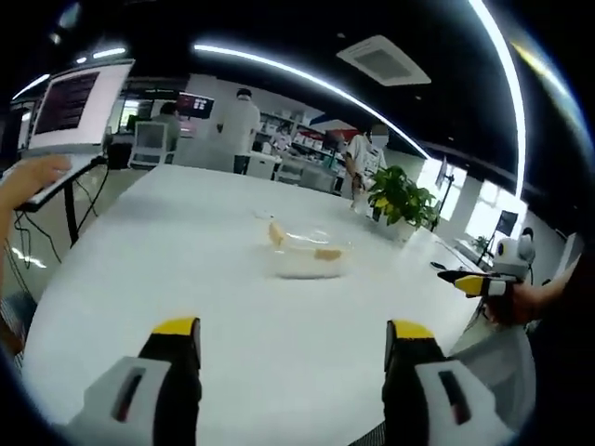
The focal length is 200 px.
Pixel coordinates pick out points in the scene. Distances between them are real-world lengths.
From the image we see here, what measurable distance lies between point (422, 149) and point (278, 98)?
4564mm

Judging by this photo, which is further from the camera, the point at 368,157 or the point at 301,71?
the point at 301,71

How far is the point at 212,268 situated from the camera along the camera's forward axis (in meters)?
0.322

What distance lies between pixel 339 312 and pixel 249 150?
115.99 inches

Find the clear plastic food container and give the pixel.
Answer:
(308, 253)

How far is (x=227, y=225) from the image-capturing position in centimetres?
48.2

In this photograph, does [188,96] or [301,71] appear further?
[301,71]

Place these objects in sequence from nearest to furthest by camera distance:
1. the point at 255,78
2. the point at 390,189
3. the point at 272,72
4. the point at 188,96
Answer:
1. the point at 390,189
2. the point at 188,96
3. the point at 272,72
4. the point at 255,78

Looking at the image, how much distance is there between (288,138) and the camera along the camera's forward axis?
168.52 inches

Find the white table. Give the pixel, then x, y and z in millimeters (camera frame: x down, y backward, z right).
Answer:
[186, 269], at (66, -291, -182)

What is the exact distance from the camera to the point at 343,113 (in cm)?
513.6

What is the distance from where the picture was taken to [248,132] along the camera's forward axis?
2268 millimetres

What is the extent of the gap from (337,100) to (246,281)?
573.7 cm

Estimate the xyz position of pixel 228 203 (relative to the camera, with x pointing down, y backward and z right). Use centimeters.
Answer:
(-8.8, -61.9, -21.8)

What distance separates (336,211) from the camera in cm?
97.4

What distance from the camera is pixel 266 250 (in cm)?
43.6

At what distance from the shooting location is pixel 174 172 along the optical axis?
30.66 inches

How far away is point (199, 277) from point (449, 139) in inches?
234.96

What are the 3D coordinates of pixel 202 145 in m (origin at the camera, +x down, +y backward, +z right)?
(-0.593, -1.166, -0.640)
